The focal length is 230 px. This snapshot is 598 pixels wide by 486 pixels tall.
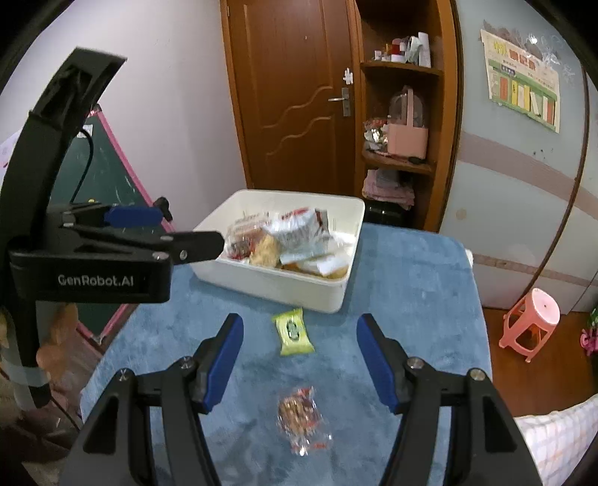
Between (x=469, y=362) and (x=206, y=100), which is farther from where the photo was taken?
(x=206, y=100)

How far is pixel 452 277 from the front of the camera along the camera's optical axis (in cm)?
38.4

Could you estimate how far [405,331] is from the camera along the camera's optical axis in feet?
1.04

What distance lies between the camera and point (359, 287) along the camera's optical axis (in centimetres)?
39.3

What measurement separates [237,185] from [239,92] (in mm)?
716

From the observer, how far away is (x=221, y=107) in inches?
48.32

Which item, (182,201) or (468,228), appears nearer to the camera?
(468,228)

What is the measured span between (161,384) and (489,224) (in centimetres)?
111.6

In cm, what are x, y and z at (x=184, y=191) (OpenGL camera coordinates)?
(-65.5, 37.9, -114.9)

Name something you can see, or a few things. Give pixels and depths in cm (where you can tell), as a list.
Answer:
- pink stool (531, 322)
- blue-covered table (411, 269): 41.2 cm
- yellow-green packet (295, 333): 32.0 cm
- white bin (284, 286): 33.9 cm
- clear-wrapped brown nut snack (301, 417)

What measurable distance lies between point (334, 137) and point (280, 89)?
0.49 metres

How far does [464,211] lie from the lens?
0.75 m

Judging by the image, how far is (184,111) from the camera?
0.96 metres

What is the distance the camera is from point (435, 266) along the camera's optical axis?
410 millimetres

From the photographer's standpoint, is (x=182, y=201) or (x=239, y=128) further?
(x=239, y=128)

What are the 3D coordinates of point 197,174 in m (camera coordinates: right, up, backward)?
(-0.614, 0.499, -1.215)

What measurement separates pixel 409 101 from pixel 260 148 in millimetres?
1132

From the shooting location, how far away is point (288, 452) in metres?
0.20
